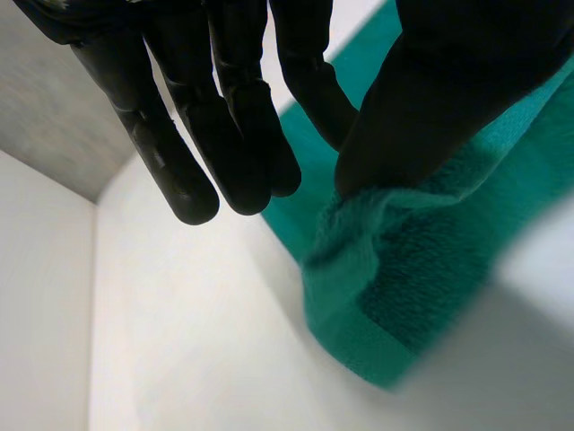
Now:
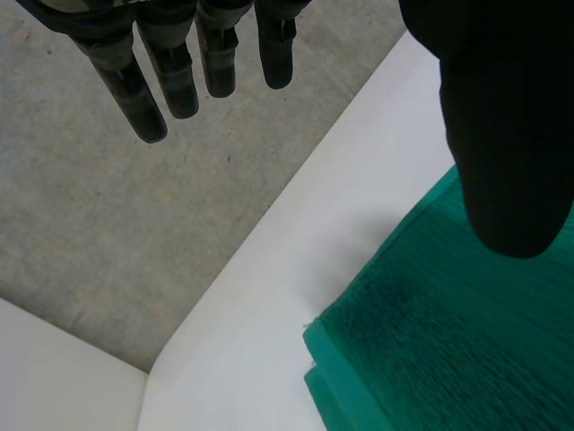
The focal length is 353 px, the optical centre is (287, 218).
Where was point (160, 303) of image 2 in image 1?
[106, 149]
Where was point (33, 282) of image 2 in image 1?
out of view
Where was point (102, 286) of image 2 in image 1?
[53, 127]
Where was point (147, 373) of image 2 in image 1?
[95, 203]
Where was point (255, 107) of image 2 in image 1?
out of view
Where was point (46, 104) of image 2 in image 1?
out of view
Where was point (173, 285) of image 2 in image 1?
[117, 135]
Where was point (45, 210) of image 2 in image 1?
out of view
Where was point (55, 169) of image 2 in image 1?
out of view
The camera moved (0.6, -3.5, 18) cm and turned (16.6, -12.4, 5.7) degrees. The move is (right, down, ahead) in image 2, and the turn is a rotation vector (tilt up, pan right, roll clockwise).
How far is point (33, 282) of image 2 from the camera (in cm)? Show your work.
Match in image 1: out of view, so can't triangulate
Estimated depth ≈ 51.4 cm
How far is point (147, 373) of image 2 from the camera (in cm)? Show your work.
Match in image 1: (95, 203)
Lens distortion: small
Corrected for the turn = (95, 203) rotated by (-16.6, 12.4, -5.7) degrees = (185, 319)
Parallax in y = 319 - 373 = -54 px
Pixels from centre = 319 - 218 = 101 px
Depth = (focal length · move down - pixels from centre · move ahead) / parallax = (353 · (-3.5) - 101 · 18) / (-54) = (-1235.5 - 1818) / (-54) = -3053.5 / (-54) = 56.5 cm
